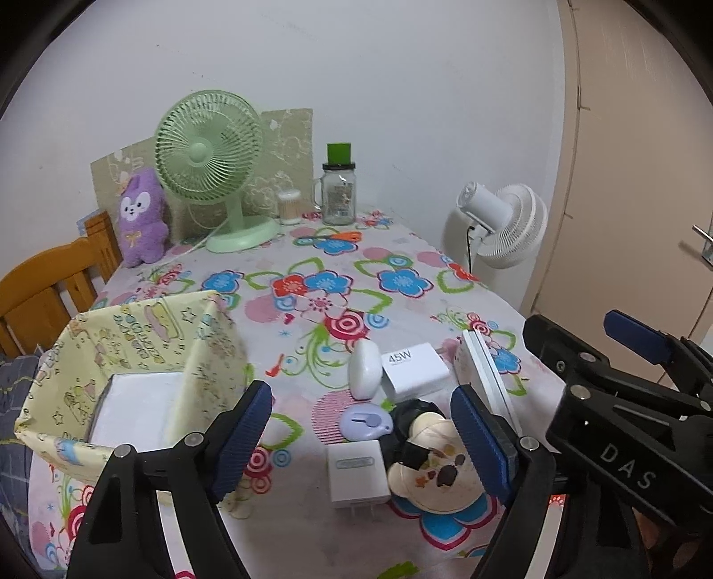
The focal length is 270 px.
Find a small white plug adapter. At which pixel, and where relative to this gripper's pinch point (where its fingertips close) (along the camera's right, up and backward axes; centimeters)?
(357, 472), offset (-0.1, -7.4, -3.3)

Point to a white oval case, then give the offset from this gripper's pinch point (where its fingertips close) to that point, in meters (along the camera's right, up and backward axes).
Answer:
[366, 370], offset (0.006, -0.013, -0.089)

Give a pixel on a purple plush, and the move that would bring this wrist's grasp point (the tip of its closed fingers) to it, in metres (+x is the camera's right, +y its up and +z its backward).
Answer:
(141, 218), offset (-0.474, 0.237, -0.301)

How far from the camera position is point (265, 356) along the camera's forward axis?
281mm

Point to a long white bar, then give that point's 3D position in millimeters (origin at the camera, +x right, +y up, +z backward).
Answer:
[488,379], at (108, -56, -205)

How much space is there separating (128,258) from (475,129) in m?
1.05

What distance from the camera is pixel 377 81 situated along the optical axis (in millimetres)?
526

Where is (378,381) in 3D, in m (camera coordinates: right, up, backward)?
(0.016, -0.058, -0.223)

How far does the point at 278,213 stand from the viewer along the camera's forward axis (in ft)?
2.15

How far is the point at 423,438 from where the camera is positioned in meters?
0.18

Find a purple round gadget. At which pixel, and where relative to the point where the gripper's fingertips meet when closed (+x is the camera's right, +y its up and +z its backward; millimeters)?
(368, 423), offset (8, -55, -77)

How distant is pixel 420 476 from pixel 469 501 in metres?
0.04

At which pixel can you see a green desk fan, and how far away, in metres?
(210, 165), 0.358 metres

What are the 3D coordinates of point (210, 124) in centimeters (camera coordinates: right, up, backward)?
(-24.0, 30.3, -31.7)

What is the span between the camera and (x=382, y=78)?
52.3cm

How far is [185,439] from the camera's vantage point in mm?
68

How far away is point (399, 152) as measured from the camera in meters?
0.67

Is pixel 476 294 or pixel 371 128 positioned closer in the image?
pixel 476 294

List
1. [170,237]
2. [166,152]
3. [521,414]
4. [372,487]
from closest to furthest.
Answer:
[372,487], [521,414], [166,152], [170,237]

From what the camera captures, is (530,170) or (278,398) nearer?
(278,398)

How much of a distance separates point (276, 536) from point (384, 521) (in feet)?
0.26

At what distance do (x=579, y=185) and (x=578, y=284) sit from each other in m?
0.43

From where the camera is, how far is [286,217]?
605 mm
